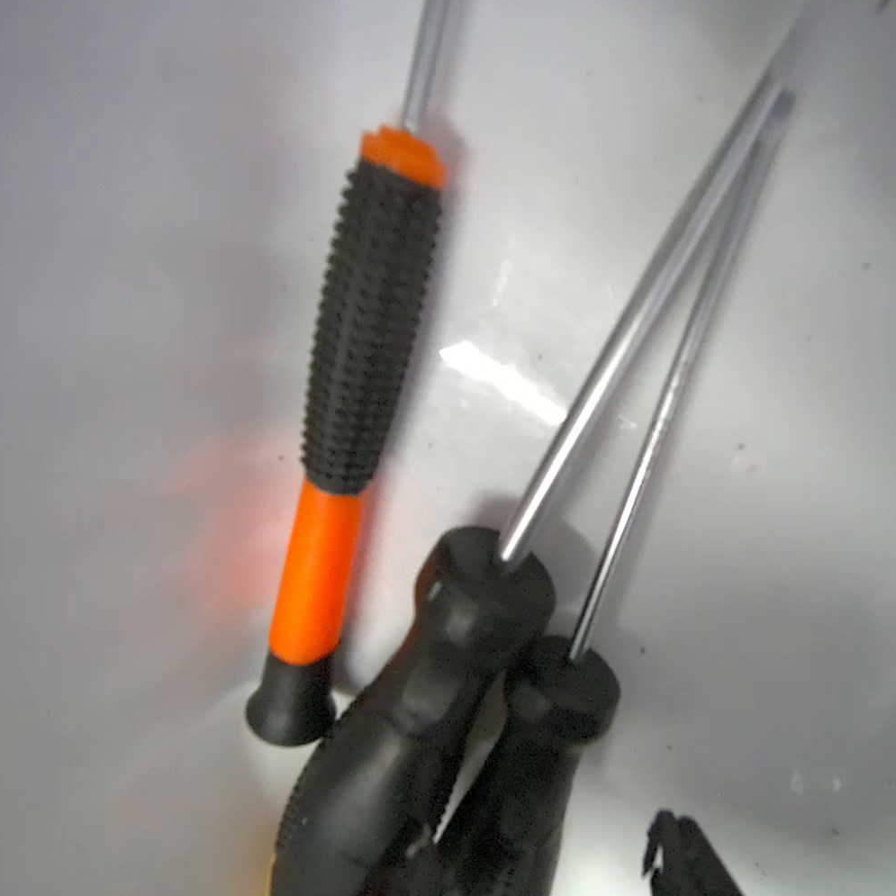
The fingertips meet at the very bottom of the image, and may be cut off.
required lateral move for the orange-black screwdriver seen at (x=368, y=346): left
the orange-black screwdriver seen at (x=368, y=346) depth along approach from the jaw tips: 0.027 m
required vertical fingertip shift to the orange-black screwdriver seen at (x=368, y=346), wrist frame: up by 0.069 m
